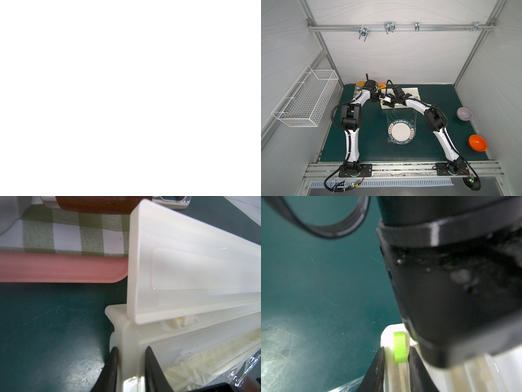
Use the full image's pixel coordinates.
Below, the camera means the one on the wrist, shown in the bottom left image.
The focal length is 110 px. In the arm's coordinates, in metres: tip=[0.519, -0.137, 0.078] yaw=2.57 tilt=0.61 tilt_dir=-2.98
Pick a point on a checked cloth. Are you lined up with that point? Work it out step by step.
Checked cloth: at (60, 235)
Going straight down, the gripper lands at: (131, 355)
Error right in the image ~ -0.052 m
Error up in the image ~ 0.102 m
Image right, in the arm's axes = (cos(yaw), sin(yaw)) = (cos(2.57), sin(2.57)) = (-0.841, 0.541)
Image up, in the arm's axes = (-sin(yaw), cos(yaw)) = (-0.541, -0.841)
Move = error right * image right + error up * image up = -0.052 * (-0.841, 0.541) + 0.102 * (-0.541, -0.841) = (-0.011, -0.114) m
Target = tip + move = (0.519, -0.137) + (-0.011, -0.114) = (0.508, -0.251) m
Distance to move = sqrt((-0.011)**2 + (-0.114)**2) = 0.115 m
Lined up (within 0.02 m)? 0.115 >= 0.02, so no
